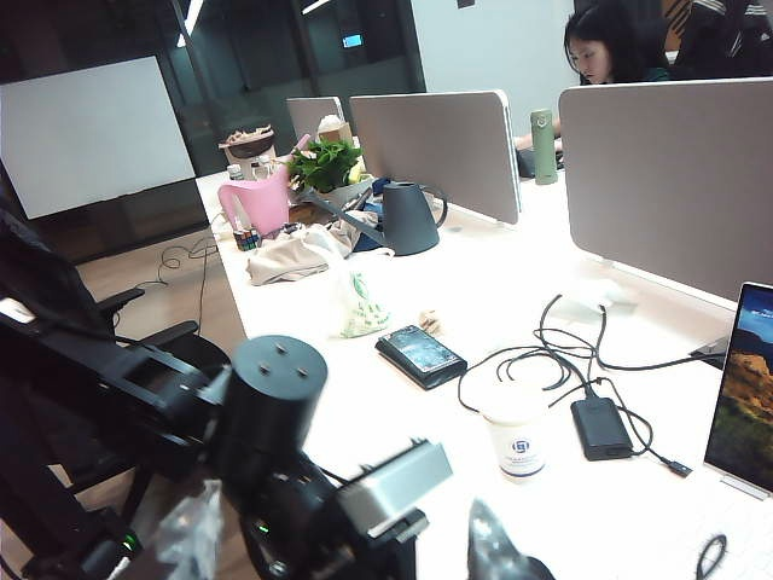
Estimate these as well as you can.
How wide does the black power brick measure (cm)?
I'd estimate 5.2 cm.
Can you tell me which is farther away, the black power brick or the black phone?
The black phone, by depth.
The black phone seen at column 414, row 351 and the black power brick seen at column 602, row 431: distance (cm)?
Around 33.9 cm, point to point.
